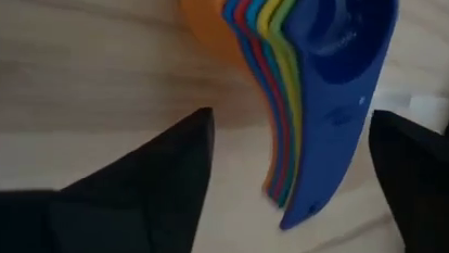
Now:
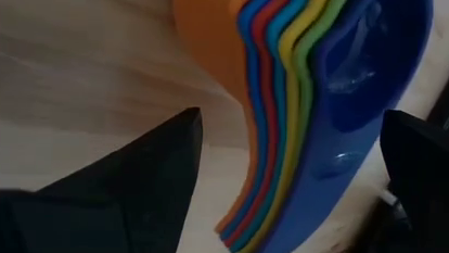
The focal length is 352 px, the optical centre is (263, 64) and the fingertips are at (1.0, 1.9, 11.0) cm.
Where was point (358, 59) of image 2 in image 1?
[344, 23]
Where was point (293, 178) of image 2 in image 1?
[302, 136]
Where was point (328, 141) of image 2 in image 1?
[324, 97]
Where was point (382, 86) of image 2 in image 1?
[367, 42]
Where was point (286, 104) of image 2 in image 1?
[280, 74]
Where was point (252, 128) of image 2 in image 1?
[264, 100]
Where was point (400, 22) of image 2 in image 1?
out of view
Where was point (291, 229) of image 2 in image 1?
[317, 178]
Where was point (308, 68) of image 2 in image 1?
[286, 40]
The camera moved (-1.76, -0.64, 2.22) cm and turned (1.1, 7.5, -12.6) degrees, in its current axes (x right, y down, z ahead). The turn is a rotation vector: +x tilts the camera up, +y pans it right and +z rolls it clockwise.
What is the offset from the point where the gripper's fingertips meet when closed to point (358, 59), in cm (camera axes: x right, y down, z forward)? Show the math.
In image 1: (344, 23)
Lens distortion: small
With the camera's turn undone = (344, 23) rotated by (-1.1, -7.5, 12.6) degrees = (303, 44)
Disparity in x = 303 - 358 = -55 px
Pixels from centre = 303 - 263 = 40 px
Depth = (focal length * move right - pixels from centre * move ahead) / disparity = (352 * (-1.76) - 40 * 2.22) / (-55) = (-619.52 - 88.8) / (-55) = -708.32 / (-55) = 12.9 cm
Right of the camera = (x - centre x) * depth / focal length = (358 - 263) * 12.9 / 352 = 3.5 cm
Down from the camera = (y - centre y) * depth / focal length = (59 - 64) * 12.9 / 352 = -0.2 cm
From the fingertips = (right, down, depth) - fingertips = (3.5, -0.2, 12.9) - (1.0, 1.9, 11.0) = (2.5, -2.1, 1.9) cm
Between the fingers? no
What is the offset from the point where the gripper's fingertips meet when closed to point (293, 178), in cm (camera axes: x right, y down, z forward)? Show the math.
In image 1: (302, 136)
Lens distortion: small
With the camera's turn undone = (302, 136) rotated by (-1.1, -7.5, 12.6) degrees = (239, 145)
Disparity in x = 239 - 293 = -54 px
Pixels from centre = 239 - 263 = -24 px
Depth = (focal length * move right - pixels from centre * move ahead) / disparity = (352 * (-1.76) - (-24) * 2.22) / (-54) = (-619.52 - (-53.28)) / (-54) = -566.24 / (-54) = 10.5 cm
Right of the camera = (x - centre x) * depth / focal length = (293 - 263) * 10.5 / 352 = 0.9 cm
Down from the camera = (y - centre y) * depth / focal length = (178 - 64) * 10.5 / 352 = 3.4 cm
From the fingertips = (right, down, depth) - fingertips = (0.9, 3.4, 10.5) - (1.0, 1.9, 11.0) = (-0.1, 1.5, -0.5) cm
Between the fingers? maybe
